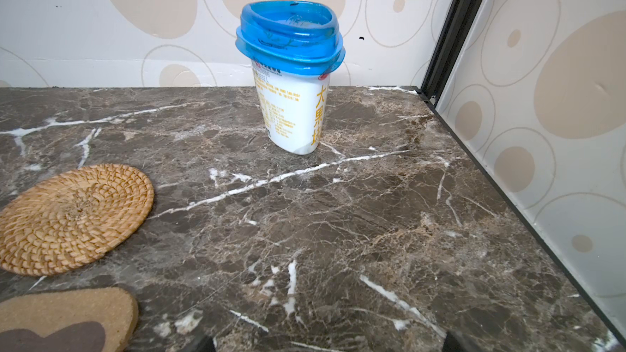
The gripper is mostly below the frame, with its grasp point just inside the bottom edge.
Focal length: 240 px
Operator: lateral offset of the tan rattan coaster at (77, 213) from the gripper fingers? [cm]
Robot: 20.8cm left
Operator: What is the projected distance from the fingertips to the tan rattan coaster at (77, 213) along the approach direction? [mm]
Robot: 109mm
